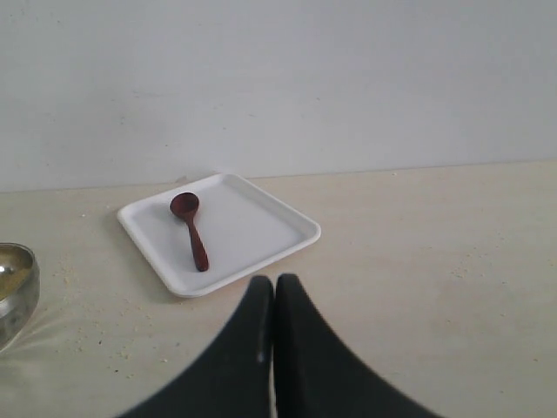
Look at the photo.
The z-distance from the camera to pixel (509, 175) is 64 centimetres.
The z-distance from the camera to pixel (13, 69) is 63 centimetres.
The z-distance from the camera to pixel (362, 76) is 62 centimetres.
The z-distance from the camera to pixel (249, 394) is 6 centimetres.
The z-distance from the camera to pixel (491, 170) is 66 centimetres.
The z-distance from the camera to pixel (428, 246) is 50 centimetres.
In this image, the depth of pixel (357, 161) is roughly 68 centimetres.
